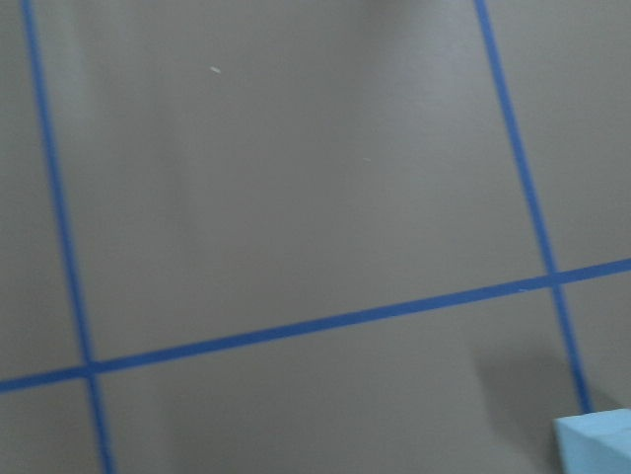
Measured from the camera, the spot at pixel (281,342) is 40.5 centimetres away.
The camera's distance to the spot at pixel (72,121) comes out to 42.1 centimetres.
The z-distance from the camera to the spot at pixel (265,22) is 42.8 centimetres.
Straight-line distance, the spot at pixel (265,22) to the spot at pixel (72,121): 20.1 centimetres.
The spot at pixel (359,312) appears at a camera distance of 40.7 centimetres.
